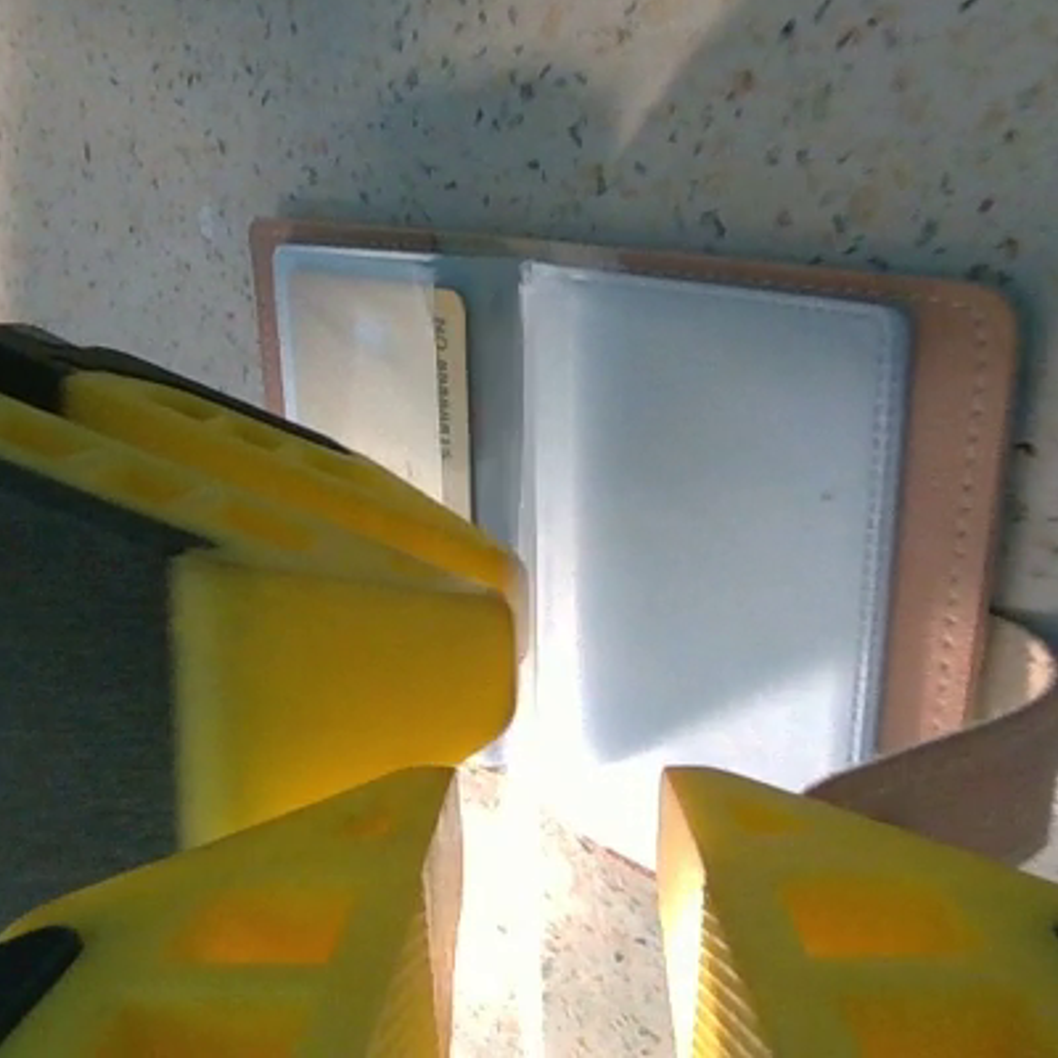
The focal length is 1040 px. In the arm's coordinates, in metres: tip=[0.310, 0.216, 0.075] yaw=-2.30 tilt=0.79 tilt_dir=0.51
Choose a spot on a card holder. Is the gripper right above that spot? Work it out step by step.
Card holder: at (726, 501)
Going straight down, the gripper lands at: (858, 631)
Error right in the picture ≈ -0.020 m
Error up in the picture ≈ 0.013 m
Picture right, in the arm's axes = (cos(yaw), sin(yaw)) = (cos(-2.30), sin(-2.30)) = (-0.666, -0.746)
Picture up, in the arm's axes = (-sin(yaw), cos(yaw)) = (0.746, -0.666)
Move = error right × picture right + error up × picture up = -0.020 × (-0.666, -0.746) + 0.013 × (0.746, -0.666) = (0.023, 0.006) m
Target = tip + move = (0.310, 0.216) + (0.023, 0.006) = (0.333, 0.222) m
Distance to move = √(0.023² + 0.006²) = 0.024 m
Lined up (within 0.02 m)? 0.024 ≥ 0.02, so no
